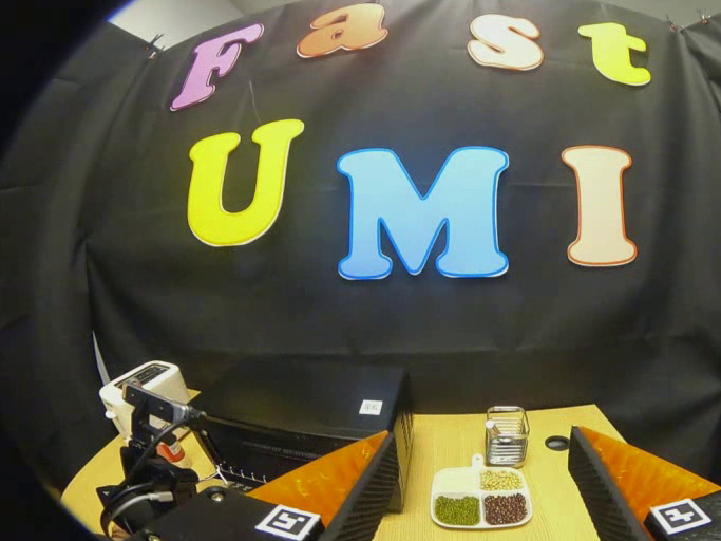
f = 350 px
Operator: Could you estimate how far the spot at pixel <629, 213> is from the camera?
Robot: Around 0.574 m.
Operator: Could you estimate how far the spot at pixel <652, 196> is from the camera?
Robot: Around 0.556 m.
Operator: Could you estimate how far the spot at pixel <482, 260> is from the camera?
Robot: Around 0.650 m.
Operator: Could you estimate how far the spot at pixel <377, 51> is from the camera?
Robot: Around 0.689 m.
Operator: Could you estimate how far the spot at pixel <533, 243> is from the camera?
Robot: Around 0.629 m.
